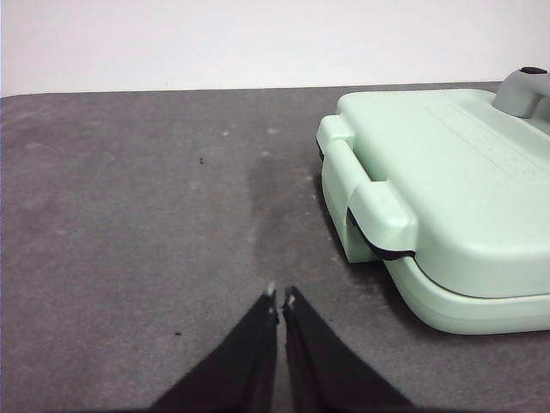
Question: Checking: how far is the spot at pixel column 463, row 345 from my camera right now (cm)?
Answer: The spot at pixel column 463, row 345 sits about 24.5 cm away.

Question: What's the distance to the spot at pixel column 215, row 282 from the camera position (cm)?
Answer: I'd estimate 28.9 cm.

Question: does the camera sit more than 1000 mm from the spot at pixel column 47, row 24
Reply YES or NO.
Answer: NO

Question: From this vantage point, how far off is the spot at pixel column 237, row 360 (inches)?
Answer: 3.2 in from the camera.

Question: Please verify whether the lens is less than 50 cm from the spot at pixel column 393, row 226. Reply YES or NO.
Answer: YES

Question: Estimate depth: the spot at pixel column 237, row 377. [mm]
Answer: It's about 75 mm away.

